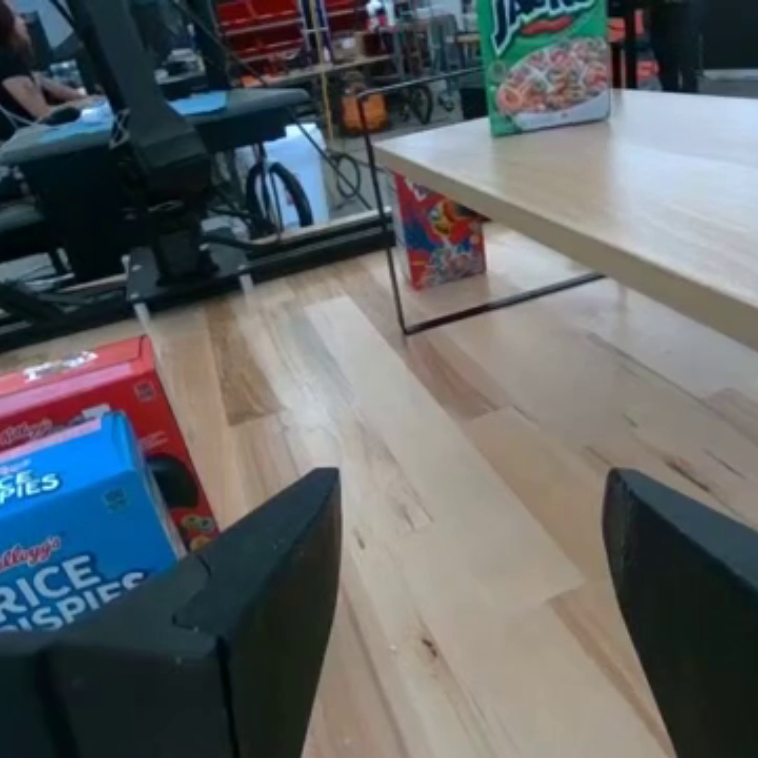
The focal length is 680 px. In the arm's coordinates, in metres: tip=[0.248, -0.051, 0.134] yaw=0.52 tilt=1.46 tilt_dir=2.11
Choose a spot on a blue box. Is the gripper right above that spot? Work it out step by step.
Blue box: pixel (22, 537)
Spot straight below the gripper: below the picture
Error right in the picture: about -0.139 m
Error up in the picture: about 0.071 m
Picture right, in the arm's axes = (cos(yaw), sin(yaw)) = (cos(0.52), sin(0.52)) = (0.868, 0.497)
Picture up, in the arm's axes = (-sin(yaw), cos(yaw)) = (-0.497, 0.868)
Move = error right * picture right + error up * picture up = -0.139 * (0.868, 0.497) + 0.071 * (-0.497, 0.868) = (-0.156, -0.007) m
New position = tip + move = (0.248, -0.051) + (-0.156, -0.007) = (0.092, -0.058) m
Length of the move = sqrt((-0.156)^2 + (-0.007)^2) = 0.156 m
Lined up (within 0.02 m)? 0.156 >= 0.02, so no
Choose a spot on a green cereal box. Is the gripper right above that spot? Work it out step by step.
Green cereal box: pixel (542, 34)
Spot straight below the gripper: below the picture
Error right in the picture: about 0.082 m
Error up in the picture: about 0.387 m
Picture right, in the arm's axes = (cos(yaw), sin(yaw)) = (cos(0.52), sin(0.52)) = (0.868, 0.497)
Picture up, in the arm's axes = (-sin(yaw), cos(yaw)) = (-0.497, 0.868)
Move = error right * picture right + error up * picture up = 0.082 * (0.868, 0.497) + 0.387 * (-0.497, 0.868) = (-0.121, 0.377) m
New position = tip + move = (0.248, -0.051) + (-0.121, 0.377) = (0.127, 0.326) m
Length of the move = sqrt((-0.121)^2 + 0.377^2) = 0.396 m
Lined up (within 0.02 m)? 0.396 >= 0.02, so no
